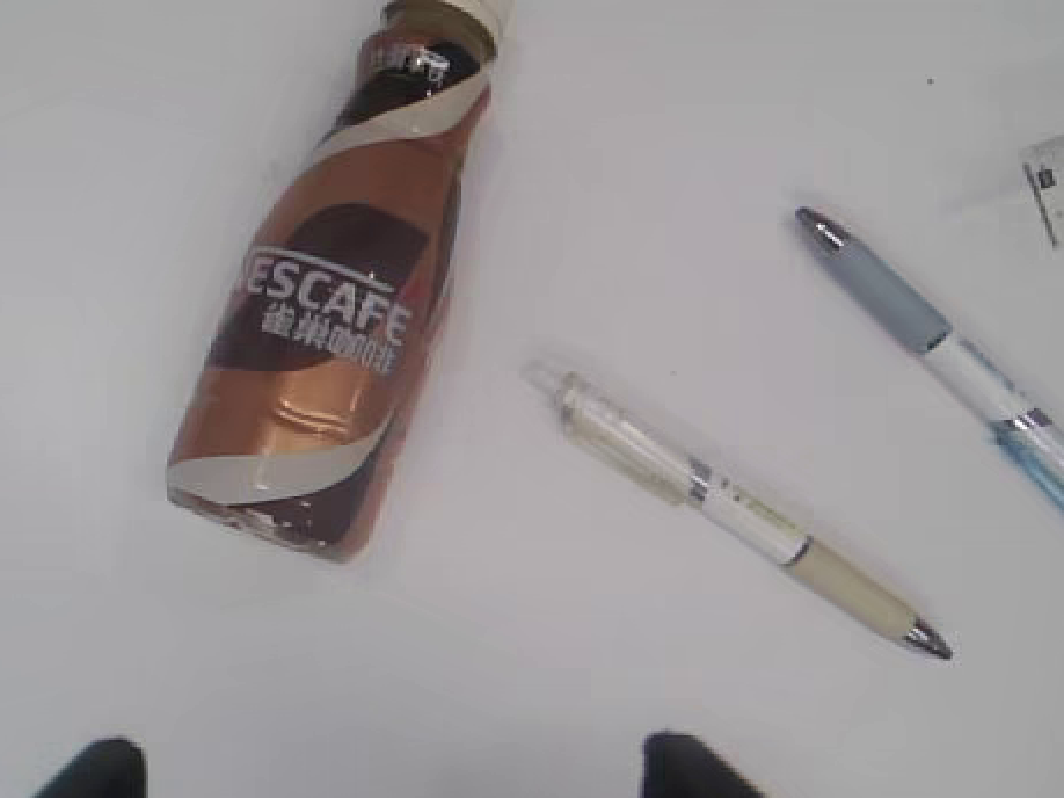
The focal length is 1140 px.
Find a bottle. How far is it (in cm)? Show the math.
Pixel: (309, 388)
Edge pixels: (262, 226), (446, 290)
Apparent span = sqrt((446 - 262)**2 + (290 - 226)**2) = 195 px
Real span ~ 5.1 cm
Distance = focal length * real span / apparent span = 1140 * 5.1 / 195 = 29.8 cm
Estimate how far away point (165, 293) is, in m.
0.346
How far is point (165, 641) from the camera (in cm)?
34.5
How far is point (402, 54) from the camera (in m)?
0.305
